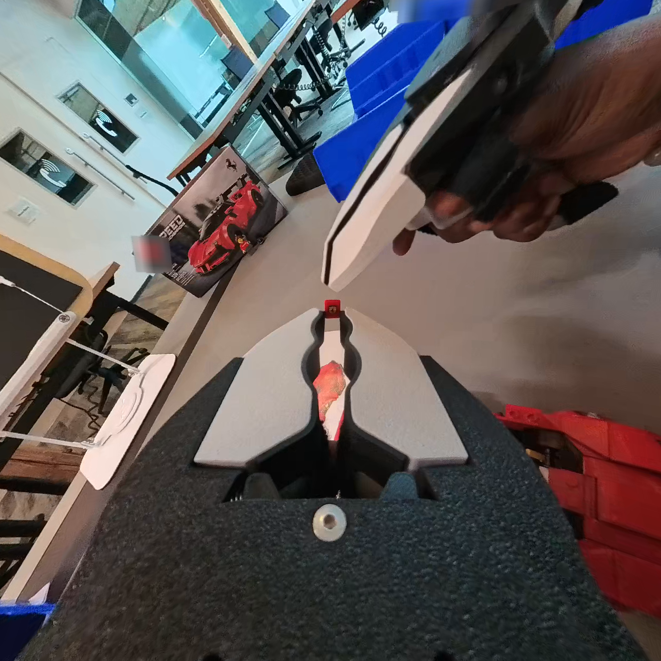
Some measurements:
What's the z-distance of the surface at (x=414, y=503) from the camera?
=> Approximately 0.05 m.
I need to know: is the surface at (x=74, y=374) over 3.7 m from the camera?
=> No.
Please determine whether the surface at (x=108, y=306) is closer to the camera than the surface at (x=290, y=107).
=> Yes.
